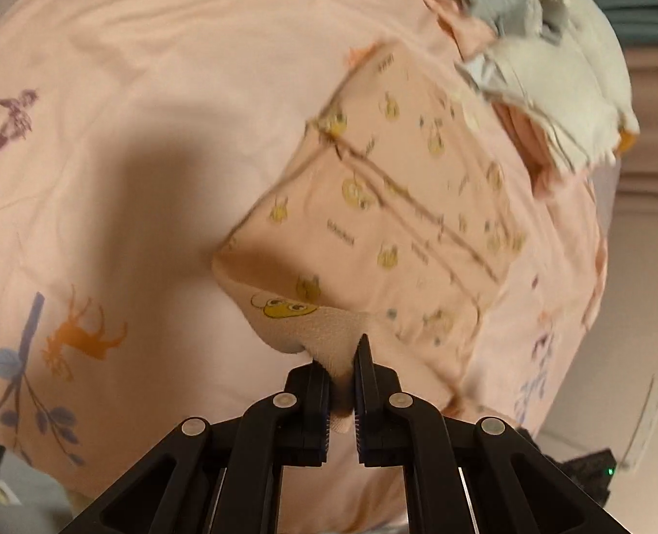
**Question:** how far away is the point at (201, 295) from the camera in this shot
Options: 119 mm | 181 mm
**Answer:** 181 mm

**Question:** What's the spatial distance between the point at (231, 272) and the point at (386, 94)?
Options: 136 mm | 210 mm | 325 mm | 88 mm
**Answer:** 210 mm

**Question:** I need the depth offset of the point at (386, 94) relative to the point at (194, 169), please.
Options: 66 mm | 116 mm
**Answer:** 66 mm

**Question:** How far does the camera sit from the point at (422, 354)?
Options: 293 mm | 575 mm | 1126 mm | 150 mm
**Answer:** 293 mm

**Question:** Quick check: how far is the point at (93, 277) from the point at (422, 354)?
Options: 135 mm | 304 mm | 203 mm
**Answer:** 304 mm

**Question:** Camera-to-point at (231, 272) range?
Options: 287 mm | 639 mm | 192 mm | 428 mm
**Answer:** 192 mm

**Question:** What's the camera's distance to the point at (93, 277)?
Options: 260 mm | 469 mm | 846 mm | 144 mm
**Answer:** 144 mm

